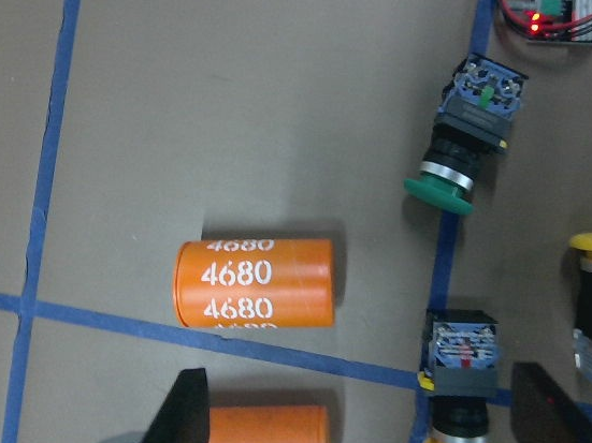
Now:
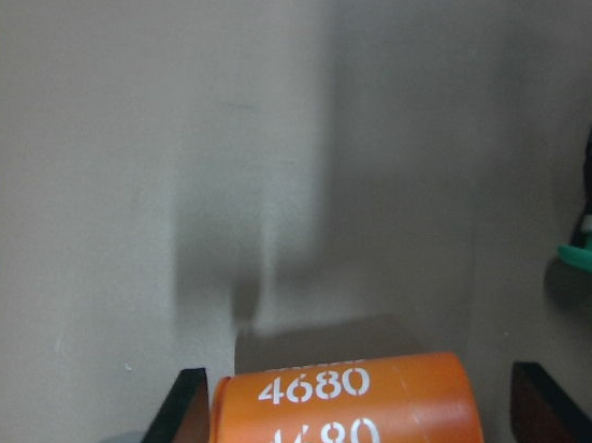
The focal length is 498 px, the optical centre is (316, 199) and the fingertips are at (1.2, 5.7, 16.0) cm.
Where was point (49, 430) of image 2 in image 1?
[80, 273]
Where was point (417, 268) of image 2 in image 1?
[322, 191]
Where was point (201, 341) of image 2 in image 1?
[181, 224]
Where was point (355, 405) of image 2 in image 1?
[261, 255]
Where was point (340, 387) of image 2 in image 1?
[255, 246]
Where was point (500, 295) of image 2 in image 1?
[373, 214]
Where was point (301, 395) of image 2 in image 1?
[231, 248]
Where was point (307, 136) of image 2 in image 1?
[260, 100]
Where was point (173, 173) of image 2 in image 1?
[175, 115]
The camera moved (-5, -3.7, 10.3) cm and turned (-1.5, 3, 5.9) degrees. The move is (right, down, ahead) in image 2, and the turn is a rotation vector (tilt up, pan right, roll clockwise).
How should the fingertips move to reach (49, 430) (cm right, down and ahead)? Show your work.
Match in image 1: (80, 273)
Lens distortion: small
Corrected for the turn = (80, 273) rotated by (1.5, -3, -5.9) degrees = (57, 287)
Parallax in y = 287 − 430 = -143 px
Pixels from centre = 287 − 199 = 88 px
Depth = (focal length × move down − pixels from centre × move ahead) ÷ parallax = (498 × (-3.7) − 88 × 10.3) ÷ (-143) = (-1842.6 − 906.4) ÷ (-143) = -2749 ÷ (-143) = 19.2 cm
Right of the camera = (x − centre x) × depth ÷ focal length = (49 − 316) × 19.2 ÷ 498 = -10.3 cm
Down from the camera = (y − centre y) × depth ÷ focal length = (430 − 199) × 19.2 ÷ 498 = 8.9 cm
Offset = (right, down, depth) − fingertips = (-10.3, 8.9, 19.2) − (1.2, 5.7, 16.0) = (-11.5, 3.2, 3.2) cm
Between the fingers? no
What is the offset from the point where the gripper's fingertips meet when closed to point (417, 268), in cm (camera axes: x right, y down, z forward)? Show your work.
Match in image 1: (322, 191)
Lens distortion: small
Corrected for the turn = (322, 191) rotated by (1.5, -3, -5.9) degrees = (294, 179)
Parallax in x = 294 − 417 = -123 px
Pixels from centre = 294 − 316 = -22 px
Depth = (focal length × move right − pixels from centre × move ahead) ÷ parallax = (498 × (-5) − (-22) × 10.3) ÷ (-123) = (-2490 − (-226.6)) ÷ (-123) = -2263.4 ÷ (-123) = 18.4 cm
Right of the camera = (x − centre x) × depth ÷ focal length = (417 − 316) × 18.4 ÷ 498 = 3.7 cm
Down from the camera = (y − centre y) × depth ÷ focal length = (268 − 199) × 18.4 ÷ 498 = 2.5 cm
Offset = (right, down, depth) − fingertips = (3.7, 2.5, 18.4) − (1.2, 5.7, 16.0) = (2.5, -3.2, 2.4) cm
Between the fingers? no
